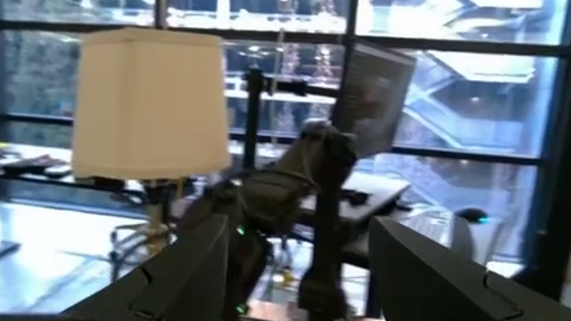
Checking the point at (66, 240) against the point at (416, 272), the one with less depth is the point at (416, 272).
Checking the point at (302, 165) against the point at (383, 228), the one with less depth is the point at (383, 228).
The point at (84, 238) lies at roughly 327 centimeters from the camera.
